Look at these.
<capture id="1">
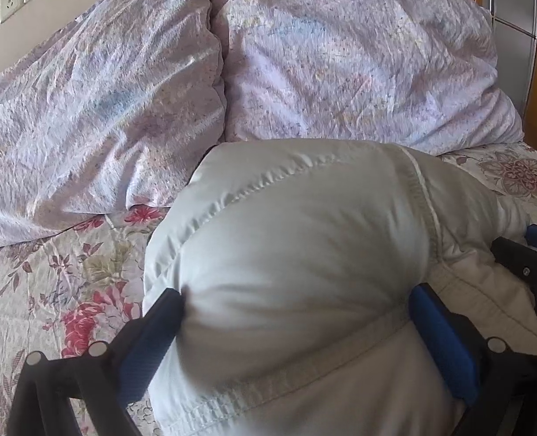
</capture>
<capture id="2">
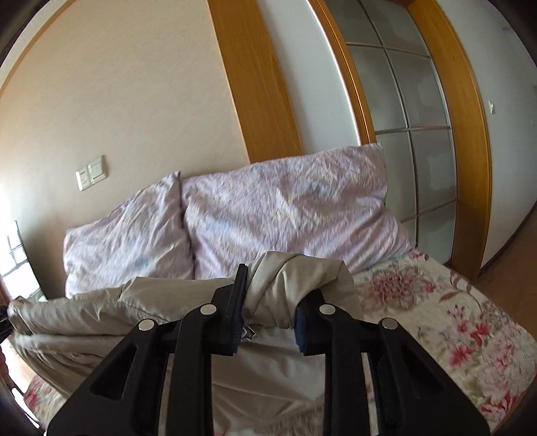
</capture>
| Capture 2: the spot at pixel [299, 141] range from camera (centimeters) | 57.4 |
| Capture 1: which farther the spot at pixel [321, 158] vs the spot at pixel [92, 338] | spot at pixel [92, 338] |
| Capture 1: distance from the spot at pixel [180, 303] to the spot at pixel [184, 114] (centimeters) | 26.5 |
